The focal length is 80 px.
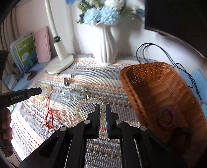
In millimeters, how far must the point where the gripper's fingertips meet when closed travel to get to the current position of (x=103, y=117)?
17

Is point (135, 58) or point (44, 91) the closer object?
point (44, 91)

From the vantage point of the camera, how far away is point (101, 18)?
0.160 meters

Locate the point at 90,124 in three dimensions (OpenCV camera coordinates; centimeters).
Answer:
(-1.4, 4.0, 7.5)

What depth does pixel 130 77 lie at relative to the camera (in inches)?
7.53

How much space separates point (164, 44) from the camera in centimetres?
24.5

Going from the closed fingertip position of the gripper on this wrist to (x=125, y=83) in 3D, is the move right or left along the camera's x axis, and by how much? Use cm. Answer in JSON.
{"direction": "right", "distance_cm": 4.3}

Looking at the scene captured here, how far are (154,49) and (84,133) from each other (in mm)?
396

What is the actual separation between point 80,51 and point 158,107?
440mm

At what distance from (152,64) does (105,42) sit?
0.162 m

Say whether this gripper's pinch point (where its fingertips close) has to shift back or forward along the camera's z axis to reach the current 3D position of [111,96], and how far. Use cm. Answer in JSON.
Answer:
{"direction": "forward", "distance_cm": 8.7}

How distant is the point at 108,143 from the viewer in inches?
5.28

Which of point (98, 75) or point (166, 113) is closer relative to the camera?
point (166, 113)

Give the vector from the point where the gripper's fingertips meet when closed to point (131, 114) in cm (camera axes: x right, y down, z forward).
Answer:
(6.6, 3.3, 4.4)

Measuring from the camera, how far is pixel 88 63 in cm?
33.4

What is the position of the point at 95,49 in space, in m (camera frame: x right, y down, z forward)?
(-0.028, -0.132, 0.264)

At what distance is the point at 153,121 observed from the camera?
141 millimetres

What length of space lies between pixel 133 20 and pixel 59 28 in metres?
0.380

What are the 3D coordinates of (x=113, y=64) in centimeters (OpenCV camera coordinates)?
(4.3, -8.7, 31.3)

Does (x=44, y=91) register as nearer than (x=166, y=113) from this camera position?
No

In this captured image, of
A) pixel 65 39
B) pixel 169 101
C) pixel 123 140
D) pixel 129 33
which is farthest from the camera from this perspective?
pixel 65 39

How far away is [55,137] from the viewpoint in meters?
0.050

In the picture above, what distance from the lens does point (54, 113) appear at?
18.7 centimetres

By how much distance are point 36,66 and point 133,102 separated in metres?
0.648

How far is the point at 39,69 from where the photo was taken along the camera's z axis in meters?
0.390

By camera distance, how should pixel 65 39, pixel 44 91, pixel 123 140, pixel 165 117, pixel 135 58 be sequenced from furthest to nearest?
pixel 65 39, pixel 135 58, pixel 44 91, pixel 165 117, pixel 123 140

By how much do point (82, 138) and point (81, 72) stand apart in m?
0.271
